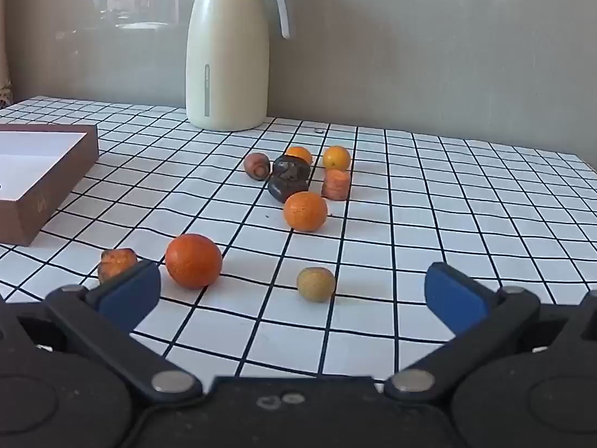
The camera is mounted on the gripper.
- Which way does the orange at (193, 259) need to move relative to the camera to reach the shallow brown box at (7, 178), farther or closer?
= farther
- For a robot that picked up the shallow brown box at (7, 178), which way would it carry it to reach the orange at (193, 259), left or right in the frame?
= right
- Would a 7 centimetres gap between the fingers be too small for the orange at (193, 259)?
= no
